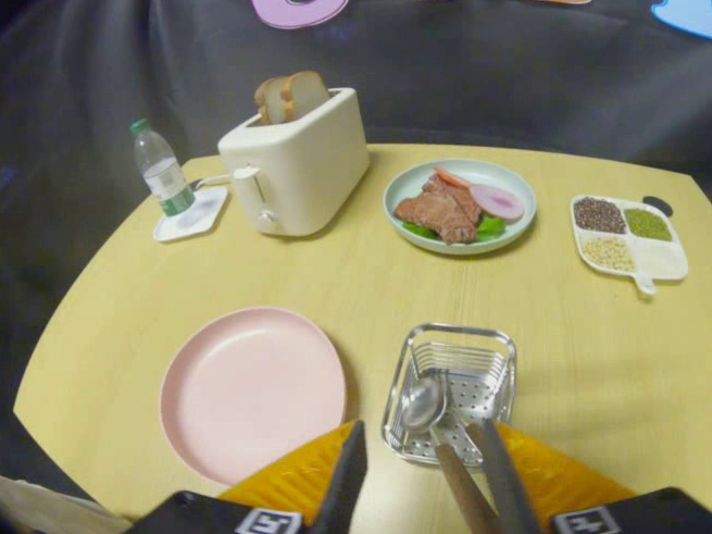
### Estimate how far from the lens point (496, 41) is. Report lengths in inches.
18.7 inches

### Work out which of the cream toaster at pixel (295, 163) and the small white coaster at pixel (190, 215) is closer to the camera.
The cream toaster

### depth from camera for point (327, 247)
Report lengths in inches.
18.5 inches

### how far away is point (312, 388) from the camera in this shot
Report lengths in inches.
12.5 inches

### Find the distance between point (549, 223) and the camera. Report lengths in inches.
16.4 inches

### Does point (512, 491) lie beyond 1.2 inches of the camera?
Yes

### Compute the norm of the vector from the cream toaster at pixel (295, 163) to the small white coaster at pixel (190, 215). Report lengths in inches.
11.5 inches

